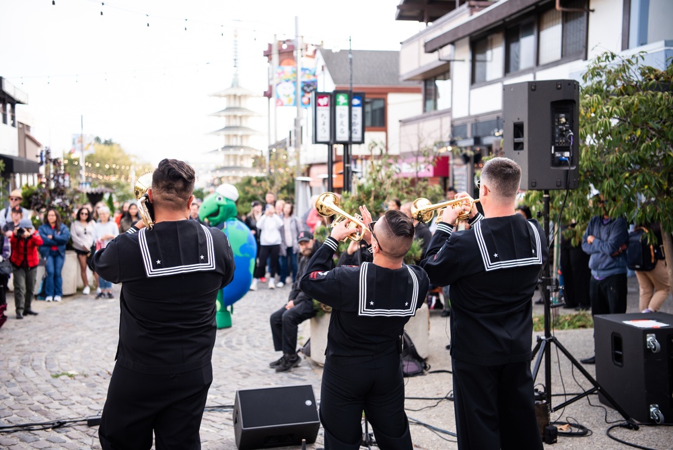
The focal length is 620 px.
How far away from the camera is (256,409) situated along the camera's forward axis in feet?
15.9

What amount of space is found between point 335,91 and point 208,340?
424 inches

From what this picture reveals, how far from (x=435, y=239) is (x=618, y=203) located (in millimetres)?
3448

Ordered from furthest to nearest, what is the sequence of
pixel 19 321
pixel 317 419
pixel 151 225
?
pixel 19 321 > pixel 317 419 > pixel 151 225

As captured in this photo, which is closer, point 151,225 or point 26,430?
point 151,225

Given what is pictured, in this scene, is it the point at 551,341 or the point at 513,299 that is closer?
the point at 513,299

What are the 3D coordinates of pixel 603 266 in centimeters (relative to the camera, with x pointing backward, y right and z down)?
(-713, 305, 47)

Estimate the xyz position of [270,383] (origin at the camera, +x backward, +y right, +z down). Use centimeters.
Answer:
(-681, -72, 173)

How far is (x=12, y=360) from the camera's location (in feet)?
25.2

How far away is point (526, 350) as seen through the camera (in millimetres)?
3783

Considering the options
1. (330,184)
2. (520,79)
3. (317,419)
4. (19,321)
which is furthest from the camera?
(520,79)

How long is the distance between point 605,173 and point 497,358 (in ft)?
11.9

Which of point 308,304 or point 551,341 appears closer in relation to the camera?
point 551,341

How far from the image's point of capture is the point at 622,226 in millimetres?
7066

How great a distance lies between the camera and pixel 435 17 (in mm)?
25125

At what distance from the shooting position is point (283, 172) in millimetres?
30891

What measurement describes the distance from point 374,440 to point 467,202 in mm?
2153

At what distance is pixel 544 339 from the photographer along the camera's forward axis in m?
5.20

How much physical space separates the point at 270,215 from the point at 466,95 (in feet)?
28.8

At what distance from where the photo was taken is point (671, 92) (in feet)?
21.1

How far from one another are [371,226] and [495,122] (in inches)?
568

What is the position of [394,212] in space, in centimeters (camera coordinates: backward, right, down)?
(-370, 35, -7)

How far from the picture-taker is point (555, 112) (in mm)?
5551
